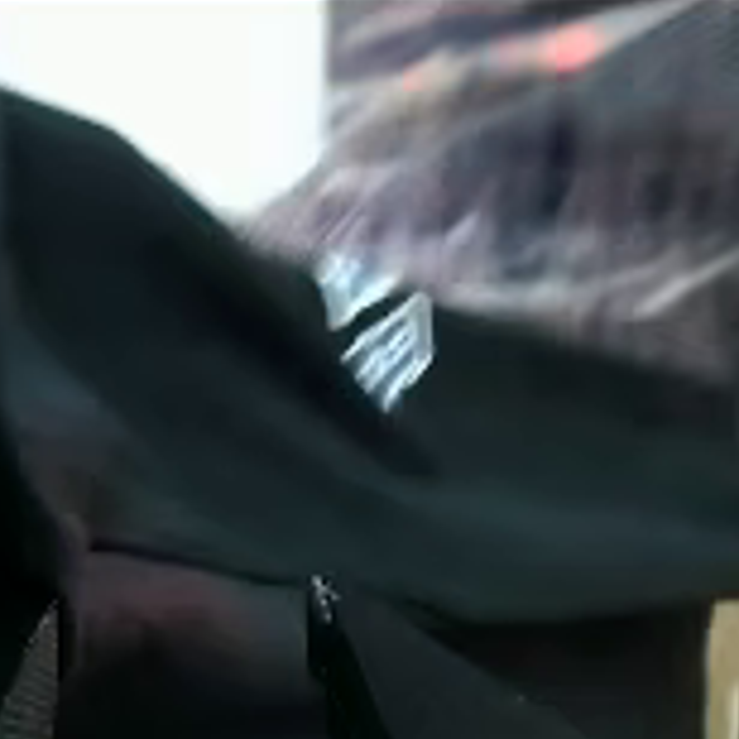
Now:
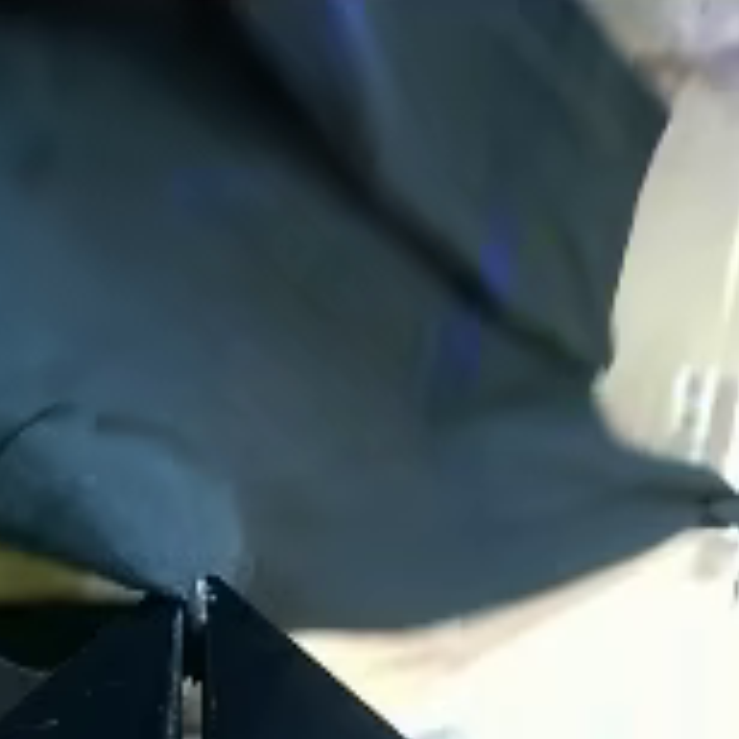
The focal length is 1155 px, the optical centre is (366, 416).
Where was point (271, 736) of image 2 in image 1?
on the gripper
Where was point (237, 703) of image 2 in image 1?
on the gripper
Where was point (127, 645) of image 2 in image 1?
on the gripper
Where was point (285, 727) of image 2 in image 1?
on the gripper
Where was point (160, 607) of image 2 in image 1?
on the gripper
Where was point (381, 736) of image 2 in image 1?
on the gripper
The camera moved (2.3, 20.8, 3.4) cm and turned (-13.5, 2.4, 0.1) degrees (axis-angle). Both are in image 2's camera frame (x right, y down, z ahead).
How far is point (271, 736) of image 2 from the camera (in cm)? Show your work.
Match in image 1: it moves with the camera, so can't triangulate
Depth by eye ≈ 11.1 cm
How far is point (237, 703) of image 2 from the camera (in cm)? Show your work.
Match in image 1: it moves with the camera, so can't triangulate
Depth by eye ≈ 11.9 cm
